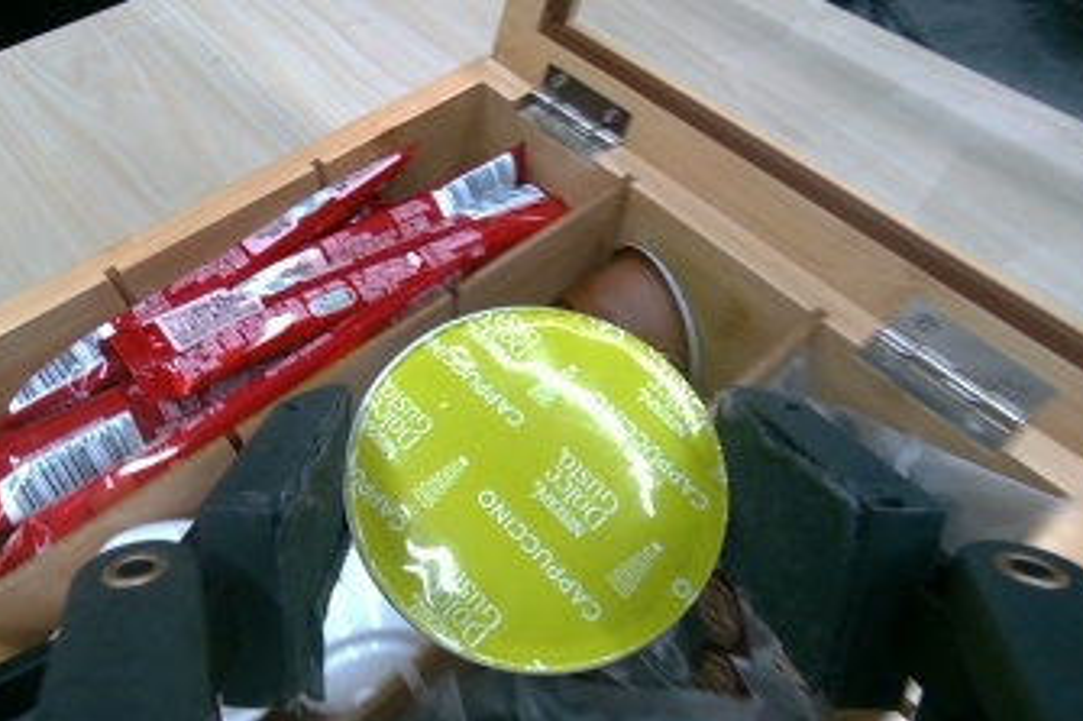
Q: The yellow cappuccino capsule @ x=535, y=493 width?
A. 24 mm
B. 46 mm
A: B
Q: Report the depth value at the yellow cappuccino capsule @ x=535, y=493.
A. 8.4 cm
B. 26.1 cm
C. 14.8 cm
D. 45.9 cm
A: A
